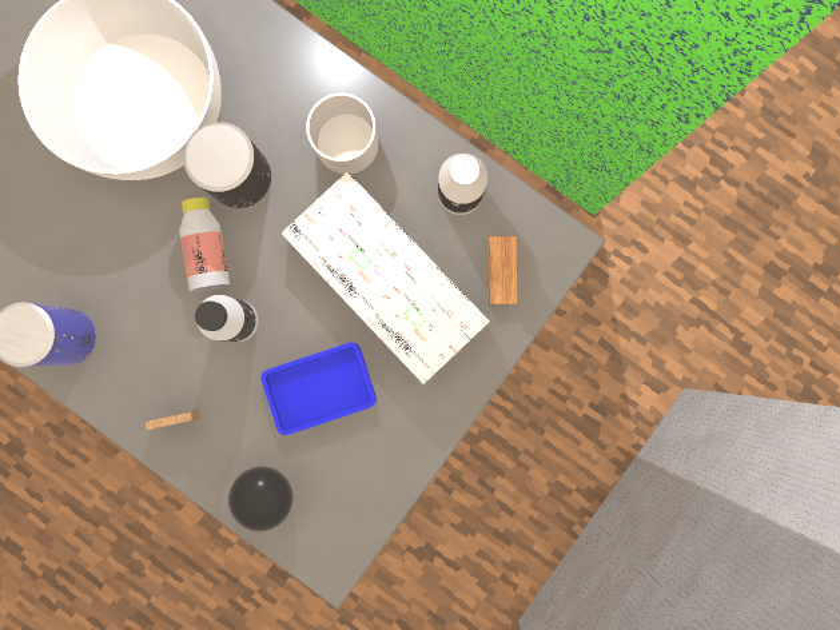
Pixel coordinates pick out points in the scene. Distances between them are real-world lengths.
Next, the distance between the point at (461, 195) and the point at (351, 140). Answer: 17.4 cm
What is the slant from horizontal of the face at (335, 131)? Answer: 0°
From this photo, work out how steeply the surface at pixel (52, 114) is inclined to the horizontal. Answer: 78°
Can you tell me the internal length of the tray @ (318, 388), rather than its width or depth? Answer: 10.6 cm
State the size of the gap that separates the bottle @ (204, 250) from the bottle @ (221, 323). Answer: 1.6 cm
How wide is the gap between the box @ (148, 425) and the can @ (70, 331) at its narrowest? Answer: 10.5 cm
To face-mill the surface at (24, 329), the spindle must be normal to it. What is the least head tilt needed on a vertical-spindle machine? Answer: 0°
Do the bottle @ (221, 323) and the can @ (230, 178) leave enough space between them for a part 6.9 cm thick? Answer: yes
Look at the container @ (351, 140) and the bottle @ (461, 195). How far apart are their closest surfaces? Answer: 8.0 cm
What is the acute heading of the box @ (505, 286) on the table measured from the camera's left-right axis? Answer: 89°
